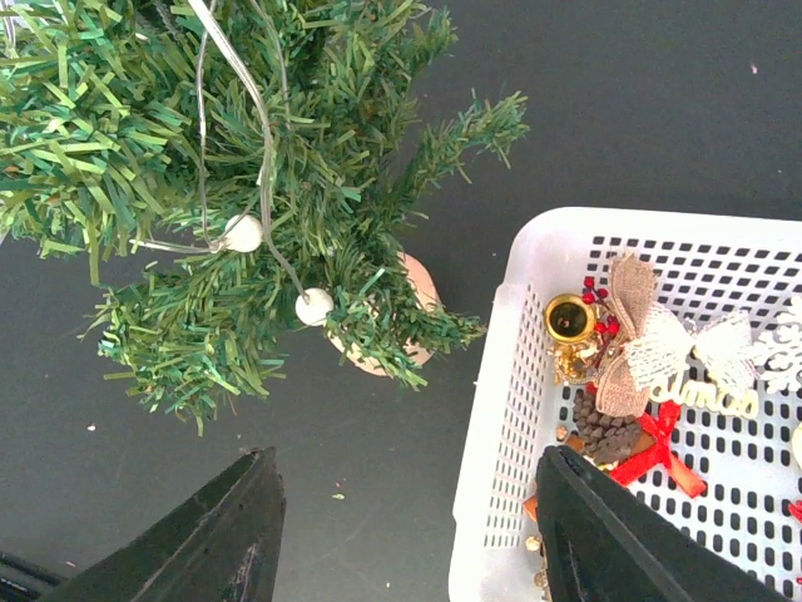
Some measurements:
Locate a white basket with one point. -> x=495, y=415
Find a burlap bow. Give the pixel, then the depth in cm. -> x=627, y=331, 31.9 cm
Give a pixel on a gold bell, and its distance along the optical axis in cm. -> x=567, y=320, 36.4 cm
